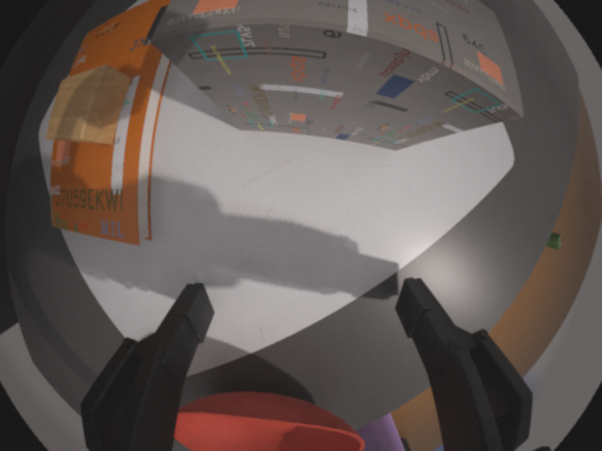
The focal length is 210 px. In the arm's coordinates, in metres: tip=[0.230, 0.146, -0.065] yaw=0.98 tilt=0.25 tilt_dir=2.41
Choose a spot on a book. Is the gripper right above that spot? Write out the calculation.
Book: at (123, 164)
Where the gripper would land: (304, 295)
Gap right in the image ≈ -0.093 m
Gap up in the image ≈ 0.076 m
Image right, in the arm's axes = (cos(yaw), sin(yaw)) = (cos(0.98), sin(0.98)) = (0.557, 0.830)
Image up, in the arm's axes = (-sin(yaw), cos(yaw)) = (-0.830, 0.557)
Move = gap right × image right + gap up × image up = -0.093 × (0.557, 0.830) + 0.076 × (-0.830, 0.557) = (-0.115, -0.035) m
Goal = tip + move = (0.230, 0.146) + (-0.115, -0.035) = (0.115, 0.111) m
Distance to move = √((-0.115)² + (-0.035)²) = 0.120 m
Lined up (within 0.02 m)? 0.120 ≥ 0.02, so no
